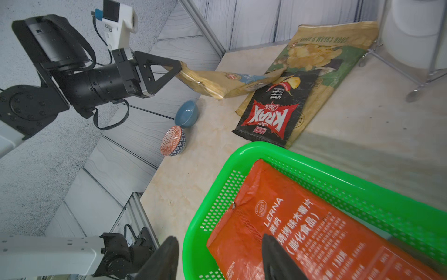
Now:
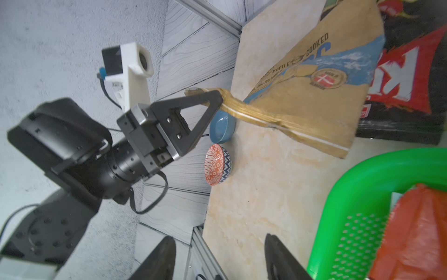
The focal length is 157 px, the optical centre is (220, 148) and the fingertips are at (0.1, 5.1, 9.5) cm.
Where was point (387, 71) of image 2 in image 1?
[276, 115]
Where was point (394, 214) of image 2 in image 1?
[250, 172]
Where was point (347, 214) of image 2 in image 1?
[233, 169]
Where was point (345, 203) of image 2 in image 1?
[234, 164]
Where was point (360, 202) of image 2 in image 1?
[239, 164]
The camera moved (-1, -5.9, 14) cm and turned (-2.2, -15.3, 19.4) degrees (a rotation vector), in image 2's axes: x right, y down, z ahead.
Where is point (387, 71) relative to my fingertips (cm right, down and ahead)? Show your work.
In image 1: (276, 115)
Lens distortion: small
Corrected for the turn = (276, 115) rotated by (2.2, 15.3, -19.4) degrees = (311, 77)
Parallax in x = 311 - 387 = -76 px
Pixels from centre = 311 - 220 = 91 px
Depth = (focal length × move right - pixels from centre × move ahead) / parallax = (157 × (-1) - 91 × 14) / (-76) = (-157 - 1274) / (-76) = -1431 / (-76) = 18.8 cm
Right of the camera ≈ 20.0 cm
Down from the camera ≈ -8.7 cm
Offset = (right, down, depth) - fingertips = (20.0, -8.7, 18.8) - (0.1, 5.1, 9.5) = (19.9, -13.8, 9.3) cm
Between the fingers? no
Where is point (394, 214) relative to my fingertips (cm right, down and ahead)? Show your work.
In image 1: (250, 172)
Lens distortion: small
Corrected for the turn = (250, 172) rotated by (2.2, 15.3, -19.4) degrees = (302, 148)
Parallax in x = 302 - 394 = -92 px
Pixels from centre = 302 - 220 = 82 px
Depth = (focal length × move right - pixels from centre × move ahead) / parallax = (157 × (-1) - 82 × 14) / (-92) = (-157 - 1148) / (-92) = -1305 / (-92) = 14.2 cm
Right of the camera ≈ 15.8 cm
Down from the camera ≈ 5.5 cm
Offset = (right, down, depth) - fingertips = (15.8, 5.5, 14.2) - (0.1, 5.1, 9.5) = (15.7, 0.4, 4.7) cm
Between the fingers? no
